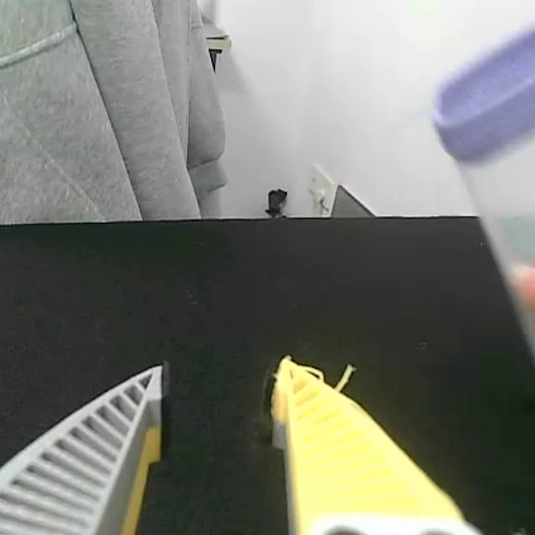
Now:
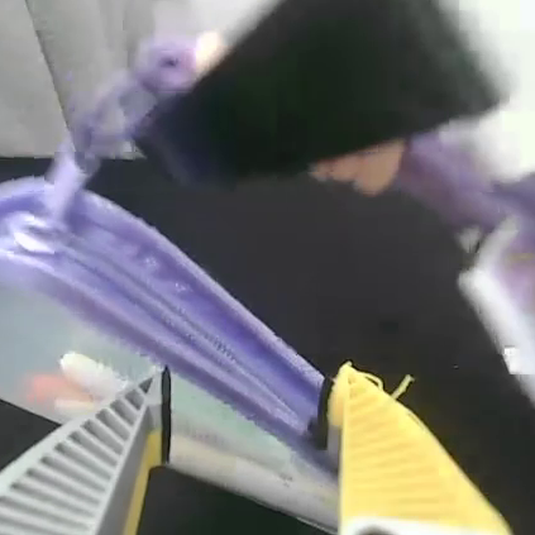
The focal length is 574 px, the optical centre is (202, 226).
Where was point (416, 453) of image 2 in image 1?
on the gripper
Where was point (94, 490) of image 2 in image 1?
on the gripper
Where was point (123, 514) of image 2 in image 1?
on the gripper
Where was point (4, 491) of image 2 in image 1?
on the gripper
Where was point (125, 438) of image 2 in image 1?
on the gripper
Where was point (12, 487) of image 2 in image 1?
on the gripper
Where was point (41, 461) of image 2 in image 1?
on the gripper
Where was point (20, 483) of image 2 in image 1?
on the gripper
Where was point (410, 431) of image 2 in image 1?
on the gripper
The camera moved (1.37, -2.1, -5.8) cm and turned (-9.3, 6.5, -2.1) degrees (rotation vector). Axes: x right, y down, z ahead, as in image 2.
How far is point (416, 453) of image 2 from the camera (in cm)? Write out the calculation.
In image 1: it moves with the camera, so can't triangulate
Estimated depth ≈ 9.5 cm
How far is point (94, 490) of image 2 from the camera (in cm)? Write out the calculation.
In image 1: it moves with the camera, so can't triangulate
Estimated depth ≈ 8.5 cm
